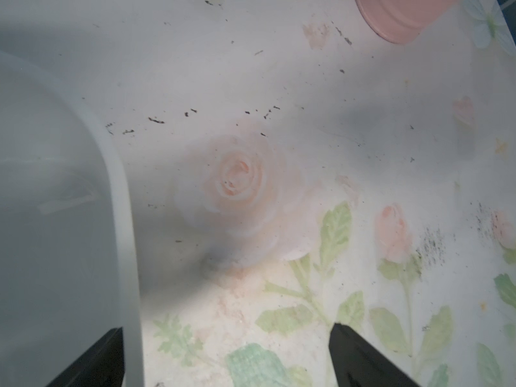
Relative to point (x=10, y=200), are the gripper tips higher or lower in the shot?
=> Lower.
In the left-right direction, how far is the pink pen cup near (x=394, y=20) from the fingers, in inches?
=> 6.0 in to the right.
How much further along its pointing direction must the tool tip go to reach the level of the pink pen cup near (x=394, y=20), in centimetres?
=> Roughly 18.8 cm.
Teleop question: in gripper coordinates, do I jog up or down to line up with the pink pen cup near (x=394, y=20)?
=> Up.
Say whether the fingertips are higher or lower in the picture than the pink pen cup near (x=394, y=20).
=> Lower.
